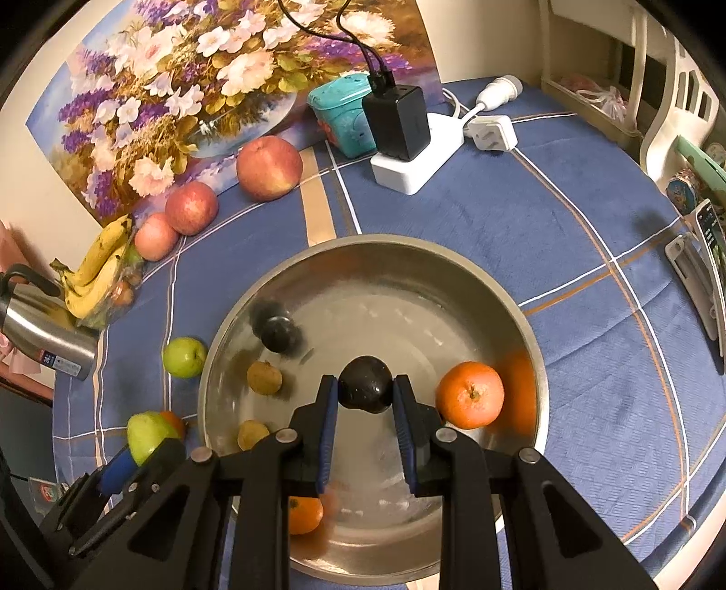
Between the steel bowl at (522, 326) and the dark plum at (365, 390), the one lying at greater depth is the steel bowl.
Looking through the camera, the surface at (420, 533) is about 0.128 m away.
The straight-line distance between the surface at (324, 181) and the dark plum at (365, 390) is 0.243 m.
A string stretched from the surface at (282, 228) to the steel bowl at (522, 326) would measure 0.231 m.
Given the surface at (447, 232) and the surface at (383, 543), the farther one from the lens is the surface at (447, 232).
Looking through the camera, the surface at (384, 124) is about 0.193 m away.
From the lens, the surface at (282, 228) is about 0.264 m away.
